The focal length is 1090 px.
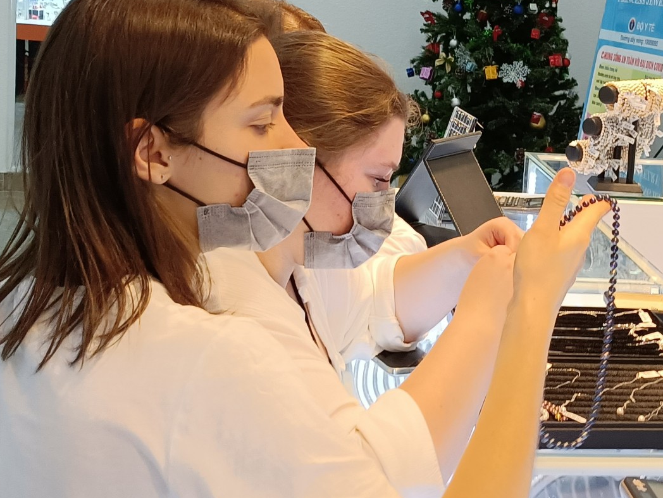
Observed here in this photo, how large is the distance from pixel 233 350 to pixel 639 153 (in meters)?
1.49

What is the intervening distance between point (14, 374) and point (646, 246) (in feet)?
8.53

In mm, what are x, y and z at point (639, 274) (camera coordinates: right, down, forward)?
(642, 55, 2227)

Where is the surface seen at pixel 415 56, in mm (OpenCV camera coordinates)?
(594, -1369, 7611)

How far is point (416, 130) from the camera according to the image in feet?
23.5

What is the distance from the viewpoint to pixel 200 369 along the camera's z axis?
88 centimetres

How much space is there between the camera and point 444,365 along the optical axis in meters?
1.18

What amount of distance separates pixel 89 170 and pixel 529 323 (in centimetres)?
43

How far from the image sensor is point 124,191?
1.02 metres

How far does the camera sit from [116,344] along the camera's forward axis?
35.6 inches

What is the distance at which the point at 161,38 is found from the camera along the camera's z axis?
1.01 meters

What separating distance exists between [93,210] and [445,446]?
0.45 m

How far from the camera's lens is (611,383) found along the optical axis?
5.26 ft

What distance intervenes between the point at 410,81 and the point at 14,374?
689 centimetres

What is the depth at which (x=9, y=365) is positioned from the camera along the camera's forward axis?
0.95 metres

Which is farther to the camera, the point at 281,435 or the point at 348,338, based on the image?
the point at 348,338

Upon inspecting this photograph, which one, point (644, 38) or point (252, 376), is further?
point (644, 38)

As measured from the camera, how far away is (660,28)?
19.9ft

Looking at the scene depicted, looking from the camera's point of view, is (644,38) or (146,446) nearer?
(146,446)

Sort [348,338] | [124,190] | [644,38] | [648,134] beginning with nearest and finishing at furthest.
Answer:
[124,190]
[348,338]
[648,134]
[644,38]

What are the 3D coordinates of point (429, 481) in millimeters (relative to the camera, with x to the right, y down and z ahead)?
(95, 218, 1053)

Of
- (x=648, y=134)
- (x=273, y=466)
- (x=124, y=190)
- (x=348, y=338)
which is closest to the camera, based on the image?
(x=273, y=466)

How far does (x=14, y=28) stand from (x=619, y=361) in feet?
21.5
